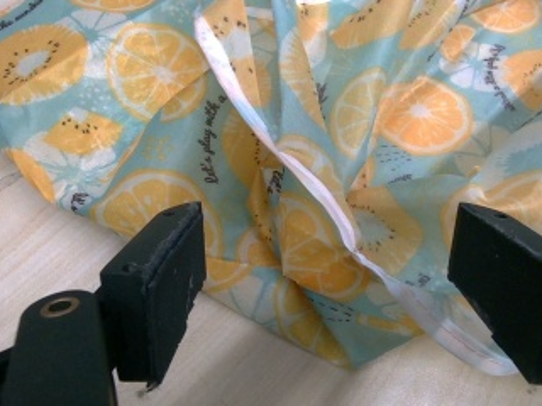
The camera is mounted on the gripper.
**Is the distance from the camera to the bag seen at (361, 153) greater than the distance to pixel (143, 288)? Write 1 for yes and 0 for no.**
1

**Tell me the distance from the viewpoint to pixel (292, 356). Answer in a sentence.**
The depth at pixel (292, 356) is 14.3 cm.

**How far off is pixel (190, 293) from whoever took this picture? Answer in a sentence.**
The depth of pixel (190, 293) is 8.8 cm.

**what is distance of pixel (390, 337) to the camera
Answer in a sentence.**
From the look of it, pixel (390, 337) is 13.2 cm from the camera.

